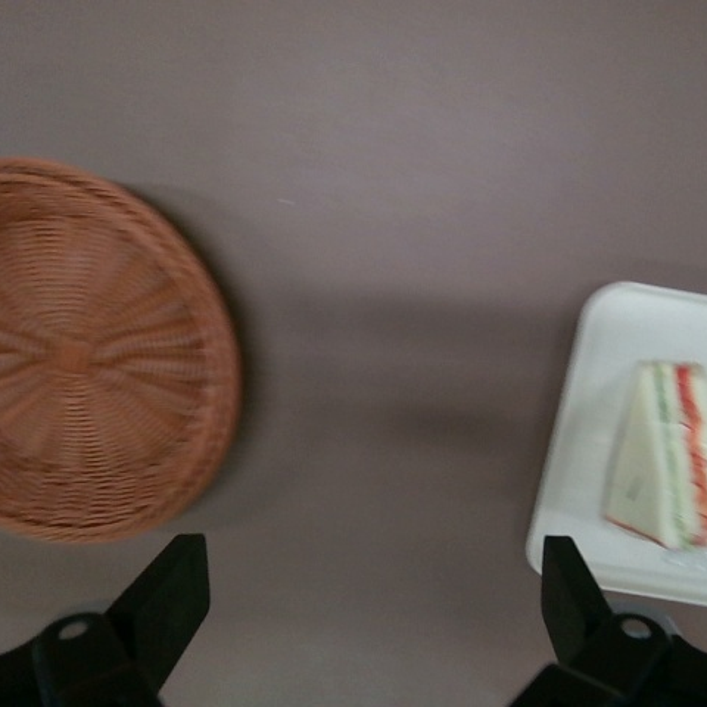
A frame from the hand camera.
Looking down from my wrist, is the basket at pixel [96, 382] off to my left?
Yes
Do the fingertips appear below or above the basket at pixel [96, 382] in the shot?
Below
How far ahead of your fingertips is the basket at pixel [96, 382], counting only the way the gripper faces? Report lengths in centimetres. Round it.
30 centimetres
